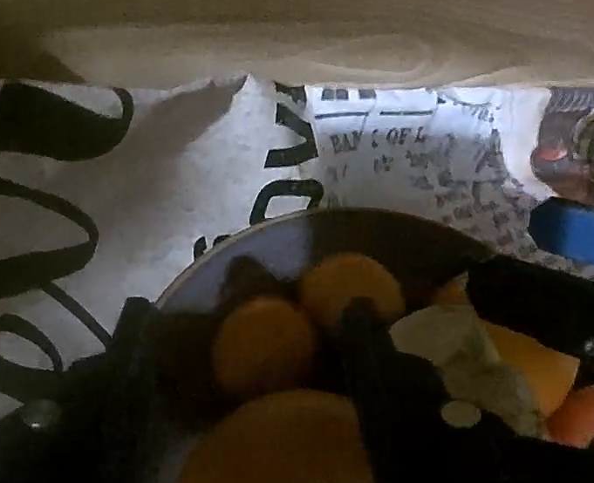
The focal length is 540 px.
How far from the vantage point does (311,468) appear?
11.5 cm

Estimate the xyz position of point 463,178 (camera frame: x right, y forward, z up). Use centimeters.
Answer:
(9.2, 28.5, 3.3)

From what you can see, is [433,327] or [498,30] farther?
[498,30]

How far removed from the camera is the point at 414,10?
222 mm

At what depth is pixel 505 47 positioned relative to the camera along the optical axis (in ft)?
0.863

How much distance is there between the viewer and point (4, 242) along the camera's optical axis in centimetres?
12.1

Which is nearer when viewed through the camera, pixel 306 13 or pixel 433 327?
pixel 433 327

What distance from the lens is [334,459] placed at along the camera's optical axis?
0.118 meters

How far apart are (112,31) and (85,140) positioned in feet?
0.268

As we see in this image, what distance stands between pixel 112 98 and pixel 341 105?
0.144 m

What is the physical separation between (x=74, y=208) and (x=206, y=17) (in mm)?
95

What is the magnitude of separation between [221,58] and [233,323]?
0.109 metres

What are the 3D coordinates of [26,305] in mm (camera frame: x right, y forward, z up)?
(-83, 150, -22)

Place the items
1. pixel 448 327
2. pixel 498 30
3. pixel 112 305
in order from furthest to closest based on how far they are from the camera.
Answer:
pixel 498 30
pixel 112 305
pixel 448 327

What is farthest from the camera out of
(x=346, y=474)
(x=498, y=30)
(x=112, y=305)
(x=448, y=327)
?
(x=498, y=30)

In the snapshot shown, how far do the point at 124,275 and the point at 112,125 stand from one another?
66mm

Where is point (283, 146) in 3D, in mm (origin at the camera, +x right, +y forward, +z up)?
(-5, 210, 38)

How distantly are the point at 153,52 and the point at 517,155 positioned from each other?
0.737ft

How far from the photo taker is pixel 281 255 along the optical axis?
20.0 centimetres

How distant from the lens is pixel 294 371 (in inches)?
6.46

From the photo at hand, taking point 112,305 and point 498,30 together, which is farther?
point 498,30

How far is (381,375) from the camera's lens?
0.094 meters

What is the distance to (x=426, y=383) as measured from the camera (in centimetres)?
9.3
